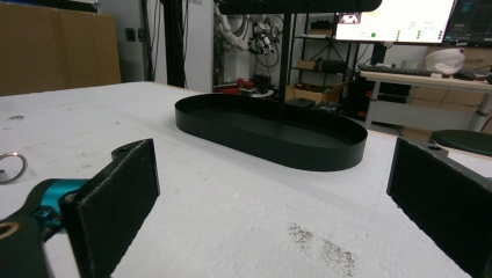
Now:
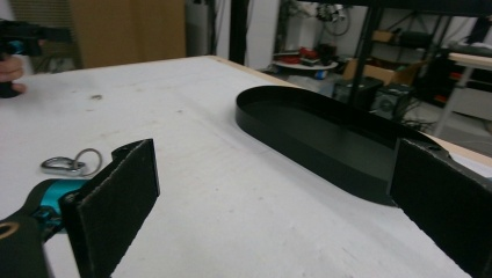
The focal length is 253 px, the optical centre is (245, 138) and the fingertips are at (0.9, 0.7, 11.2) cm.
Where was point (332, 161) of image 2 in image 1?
[269, 140]
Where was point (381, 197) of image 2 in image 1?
[315, 165]
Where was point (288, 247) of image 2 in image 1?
[235, 211]
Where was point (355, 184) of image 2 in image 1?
[292, 158]
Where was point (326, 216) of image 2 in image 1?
[268, 184]
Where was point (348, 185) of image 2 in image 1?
[286, 161]
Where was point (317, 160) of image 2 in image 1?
[256, 142]
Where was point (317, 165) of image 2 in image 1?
[257, 148]
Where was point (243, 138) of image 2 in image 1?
[184, 138]
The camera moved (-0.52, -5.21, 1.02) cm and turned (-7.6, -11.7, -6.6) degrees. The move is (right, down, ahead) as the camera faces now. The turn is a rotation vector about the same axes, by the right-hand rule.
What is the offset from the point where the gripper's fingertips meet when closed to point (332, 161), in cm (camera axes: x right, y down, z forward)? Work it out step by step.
Same point in image 1: (269, 140)
Lens distortion: small
With the camera's turn undone = (269, 140) rotated by (7.6, 11.7, 6.6) degrees = (325, 112)
Disparity in y = 112 - 161 = -49 px
Pixels from centre = 112 - 138 = -26 px
Depth = (focal length × move down - pixels from centre × move ahead) / disparity = (253 × (-5.21) - (-26) × 1.02) / (-49) = (-1318.13 - (-26.52)) / (-49) = -1291.61 / (-49) = 26.4 cm
Right of the camera = (x - centre x) × depth / focal length = (332 - 245) × 26.4 / 253 = 9.1 cm
Down from the camera = (y - centre y) × depth / focal length = (161 - 138) × 26.4 / 253 = 2.4 cm
Offset = (right, down, depth) - fingertips = (9.1, 2.4, 26.4) - (0.9, 0.7, 11.2) = (8.2, 1.7, 15.2) cm
Would closing now pinch that exact spot? no
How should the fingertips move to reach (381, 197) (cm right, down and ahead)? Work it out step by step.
Same point in image 1: (315, 165)
Lens distortion: small
With the camera's turn undone = (315, 165) rotated by (7.6, 11.7, 6.6) degrees = (372, 144)
Disparity in y = 144 - 197 = -53 px
Pixels from centre = 144 - 138 = 6 px
Depth = (focal length × move down - pixels from centre × move ahead) / disparity = (253 × (-5.21) - 6 × 1.02) / (-53) = (-1318.13 - 6.12) / (-53) = -1324.25 / (-53) = 25.0 cm
Right of the camera = (x - centre x) × depth / focal length = (381 - 245) × 25.0 / 253 = 13.4 cm
Down from the camera = (y - centre y) × depth / focal length = (197 - 138) × 25.0 / 253 = 5.8 cm
Offset = (right, down, depth) - fingertips = (13.4, 5.8, 25.0) - (0.9, 0.7, 11.2) = (12.5, 5.1, 13.8) cm
Would closing now pinch that exact spot? no
